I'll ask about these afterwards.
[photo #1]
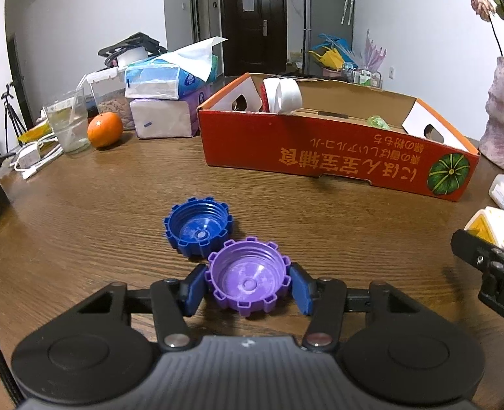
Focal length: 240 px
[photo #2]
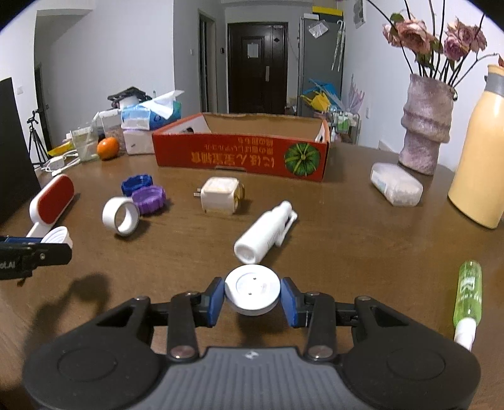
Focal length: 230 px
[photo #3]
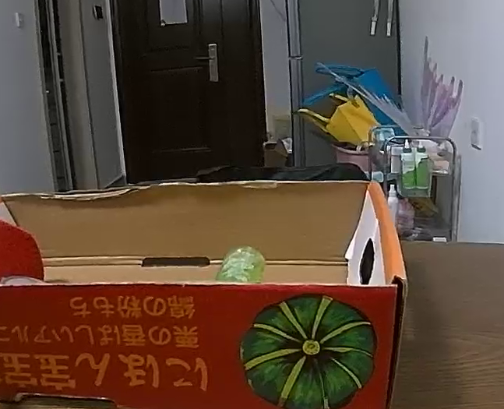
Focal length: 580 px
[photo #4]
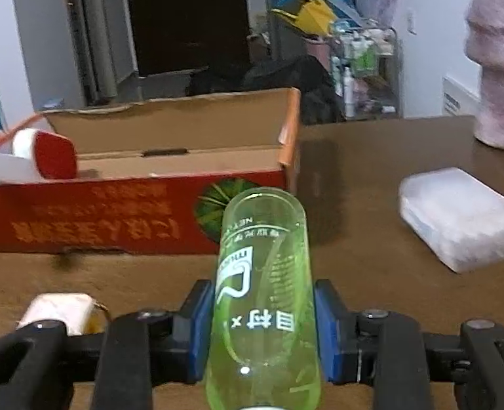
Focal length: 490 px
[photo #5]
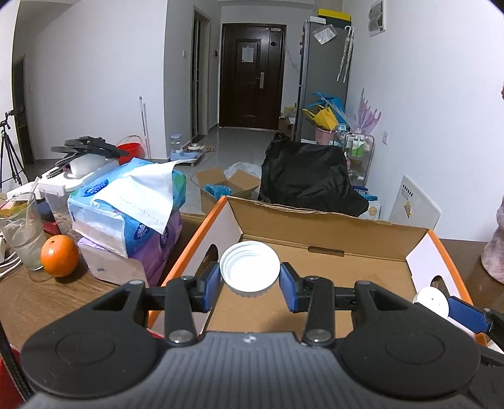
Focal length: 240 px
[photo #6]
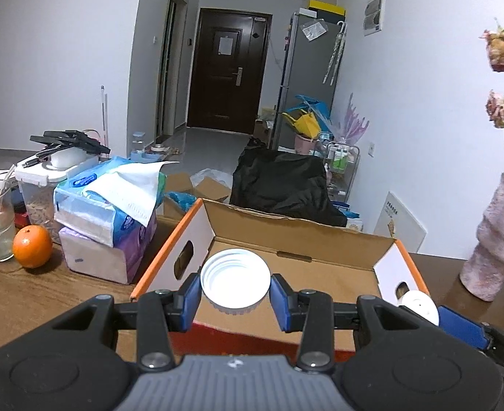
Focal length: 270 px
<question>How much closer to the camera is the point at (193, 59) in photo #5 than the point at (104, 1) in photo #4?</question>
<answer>1.056 meters</answer>
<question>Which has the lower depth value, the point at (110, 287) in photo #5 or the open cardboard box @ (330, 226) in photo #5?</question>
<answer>The point at (110, 287) in photo #5</answer>
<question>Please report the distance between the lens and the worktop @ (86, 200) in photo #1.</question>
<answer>Around 0.244 meters</answer>
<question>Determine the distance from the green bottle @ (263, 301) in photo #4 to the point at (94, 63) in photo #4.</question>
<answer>Around 4.109 meters</answer>
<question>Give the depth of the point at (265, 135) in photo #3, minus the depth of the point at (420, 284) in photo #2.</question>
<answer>4.560 meters</answer>
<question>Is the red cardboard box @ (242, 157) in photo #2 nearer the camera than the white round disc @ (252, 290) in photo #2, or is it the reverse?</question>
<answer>The white round disc</answer>
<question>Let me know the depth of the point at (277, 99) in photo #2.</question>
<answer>Around 4.196 meters</answer>
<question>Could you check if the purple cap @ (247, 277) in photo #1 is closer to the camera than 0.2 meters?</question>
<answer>Yes</answer>
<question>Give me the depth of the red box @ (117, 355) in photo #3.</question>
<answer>Around 0.261 meters</answer>
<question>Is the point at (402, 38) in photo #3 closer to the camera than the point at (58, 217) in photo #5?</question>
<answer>No</answer>
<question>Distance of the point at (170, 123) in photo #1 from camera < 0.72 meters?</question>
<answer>Yes</answer>
